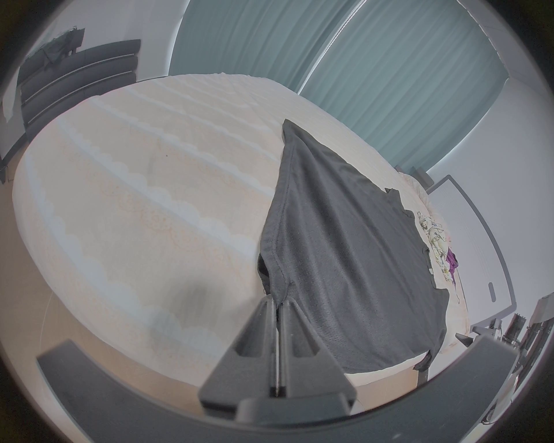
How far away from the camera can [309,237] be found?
15.2 cm

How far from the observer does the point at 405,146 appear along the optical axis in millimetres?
1264

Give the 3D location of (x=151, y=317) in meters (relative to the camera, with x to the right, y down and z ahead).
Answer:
(-0.079, 0.060, 0.067)

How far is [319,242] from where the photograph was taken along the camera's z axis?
157mm

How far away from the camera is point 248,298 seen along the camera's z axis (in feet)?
0.335

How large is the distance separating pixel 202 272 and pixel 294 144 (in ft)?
0.835

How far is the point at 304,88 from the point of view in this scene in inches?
44.14

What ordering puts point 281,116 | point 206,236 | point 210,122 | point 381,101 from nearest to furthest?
point 206,236, point 210,122, point 281,116, point 381,101

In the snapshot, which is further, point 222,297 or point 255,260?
point 255,260

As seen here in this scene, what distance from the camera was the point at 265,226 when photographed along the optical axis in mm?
140

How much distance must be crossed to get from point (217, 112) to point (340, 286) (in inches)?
13.21

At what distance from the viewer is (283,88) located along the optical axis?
84.1 centimetres

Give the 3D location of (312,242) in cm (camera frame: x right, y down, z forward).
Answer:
(3.7, 2.2, 15.1)

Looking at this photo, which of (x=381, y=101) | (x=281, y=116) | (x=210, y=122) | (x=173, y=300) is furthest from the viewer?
(x=381, y=101)

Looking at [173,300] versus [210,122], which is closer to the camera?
[173,300]

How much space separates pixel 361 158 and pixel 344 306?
2.029ft

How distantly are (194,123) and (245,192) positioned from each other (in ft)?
0.505

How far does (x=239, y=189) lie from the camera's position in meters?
0.153

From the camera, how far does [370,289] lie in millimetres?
153

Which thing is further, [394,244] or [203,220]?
[394,244]

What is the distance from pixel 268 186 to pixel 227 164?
0.056 m

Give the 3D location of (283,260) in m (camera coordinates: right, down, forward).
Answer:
(0.006, 0.034, 0.126)

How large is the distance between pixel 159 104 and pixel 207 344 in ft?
1.120
